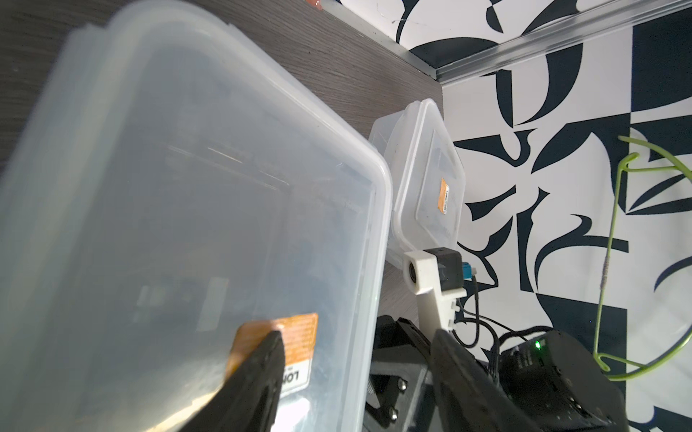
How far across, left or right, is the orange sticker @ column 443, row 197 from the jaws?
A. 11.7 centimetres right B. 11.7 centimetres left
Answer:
A.
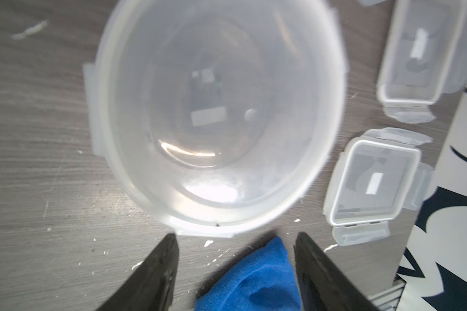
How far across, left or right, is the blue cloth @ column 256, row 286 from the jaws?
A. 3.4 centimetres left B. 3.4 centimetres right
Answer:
B.
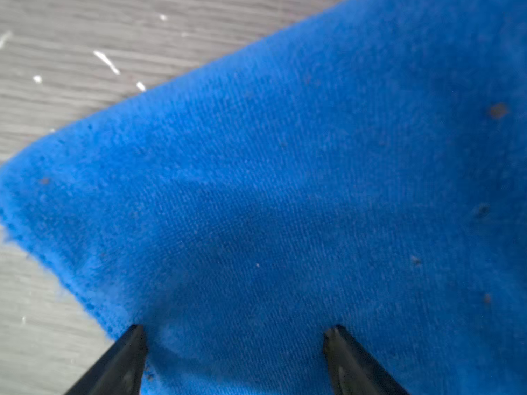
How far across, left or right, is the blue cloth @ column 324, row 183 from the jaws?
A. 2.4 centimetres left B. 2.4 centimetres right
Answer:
B.
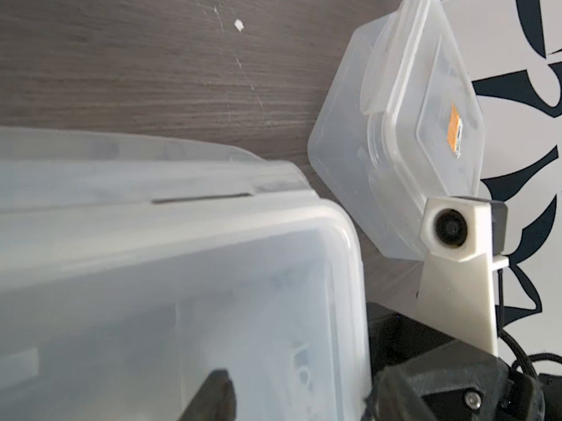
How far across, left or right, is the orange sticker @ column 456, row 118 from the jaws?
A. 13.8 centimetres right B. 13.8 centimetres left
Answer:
A.
